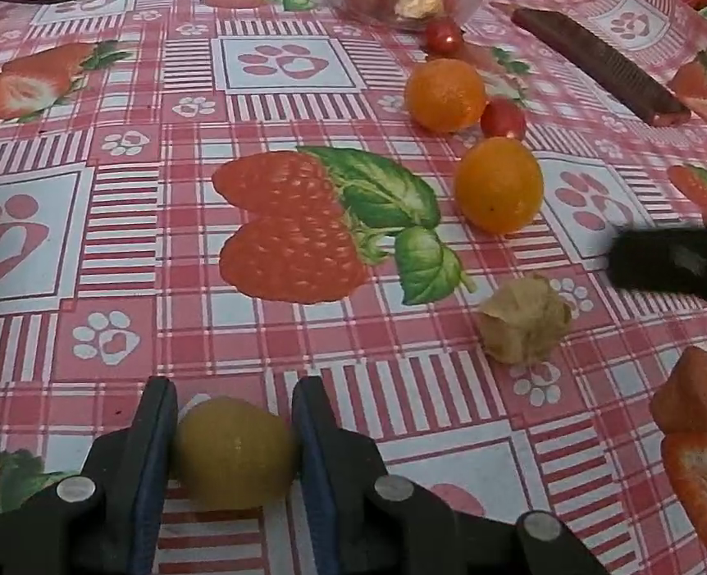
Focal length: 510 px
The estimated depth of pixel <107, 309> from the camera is 0.135 metres.
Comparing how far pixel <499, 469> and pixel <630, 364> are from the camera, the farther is pixel <630, 364>.
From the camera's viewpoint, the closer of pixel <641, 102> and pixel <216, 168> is pixel <216, 168>.
